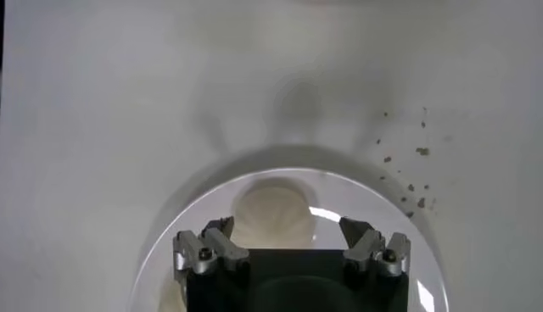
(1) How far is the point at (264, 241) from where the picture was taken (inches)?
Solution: About 11.2 in.
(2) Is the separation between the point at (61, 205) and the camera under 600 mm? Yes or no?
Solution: yes
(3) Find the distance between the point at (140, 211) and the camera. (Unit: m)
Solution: 0.286 m or so.
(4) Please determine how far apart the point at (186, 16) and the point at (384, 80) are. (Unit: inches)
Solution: Close to 8.8 in.
